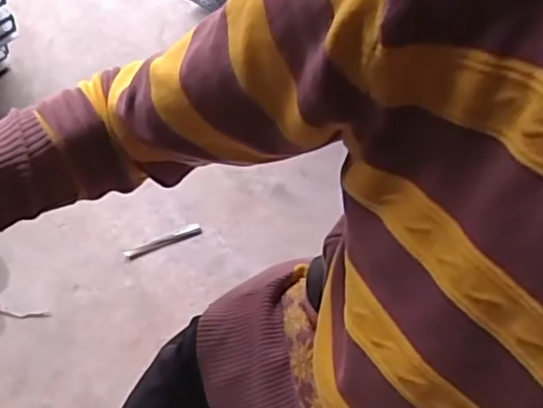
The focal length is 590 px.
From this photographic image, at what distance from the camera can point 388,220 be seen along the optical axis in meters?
0.286

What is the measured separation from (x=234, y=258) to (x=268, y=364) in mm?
813

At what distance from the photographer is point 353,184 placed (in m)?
0.301

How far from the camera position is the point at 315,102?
0.266 meters

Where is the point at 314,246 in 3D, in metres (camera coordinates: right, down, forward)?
(0.082, 0.092, 1.262)

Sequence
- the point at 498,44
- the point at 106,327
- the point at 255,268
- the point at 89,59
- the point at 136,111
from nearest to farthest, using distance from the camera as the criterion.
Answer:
the point at 498,44, the point at 136,111, the point at 106,327, the point at 255,268, the point at 89,59

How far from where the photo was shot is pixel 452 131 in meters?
0.238

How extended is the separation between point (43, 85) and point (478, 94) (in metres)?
1.359

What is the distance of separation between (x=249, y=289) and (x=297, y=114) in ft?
0.715

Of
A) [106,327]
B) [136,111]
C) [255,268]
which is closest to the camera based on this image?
[136,111]

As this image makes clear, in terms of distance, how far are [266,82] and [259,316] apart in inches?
8.37

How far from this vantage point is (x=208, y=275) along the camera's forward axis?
1.205 m

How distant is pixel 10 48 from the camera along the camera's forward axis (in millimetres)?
1376

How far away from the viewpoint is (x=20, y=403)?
965mm

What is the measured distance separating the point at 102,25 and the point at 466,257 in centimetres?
151.5

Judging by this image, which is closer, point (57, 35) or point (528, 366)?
point (528, 366)

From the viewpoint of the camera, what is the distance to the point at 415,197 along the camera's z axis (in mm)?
268

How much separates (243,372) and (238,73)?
234 millimetres

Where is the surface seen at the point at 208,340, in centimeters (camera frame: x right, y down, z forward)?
(-5.1, 11.0, 46.5)

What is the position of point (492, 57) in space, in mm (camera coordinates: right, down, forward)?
(70, -48, 214)

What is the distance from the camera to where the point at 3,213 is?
0.370 m

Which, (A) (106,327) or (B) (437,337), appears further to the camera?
(A) (106,327)

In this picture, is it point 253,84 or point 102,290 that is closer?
point 253,84
